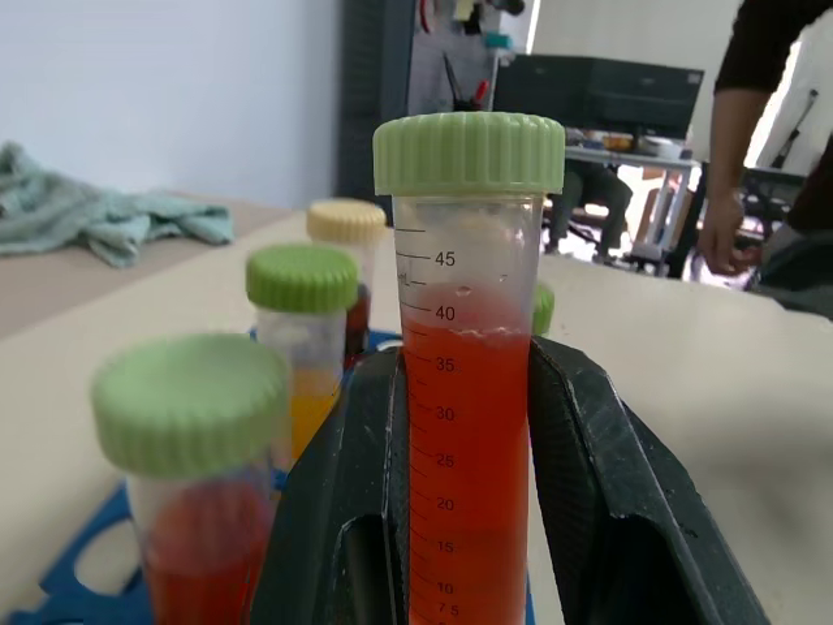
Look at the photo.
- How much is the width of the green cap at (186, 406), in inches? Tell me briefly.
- The true width of the green cap at (186, 406) is 1.4 inches.
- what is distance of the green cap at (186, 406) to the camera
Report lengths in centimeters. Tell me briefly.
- Relative to the camera, the green cap at (186, 406) sits at a depth of 9.0 centimeters.
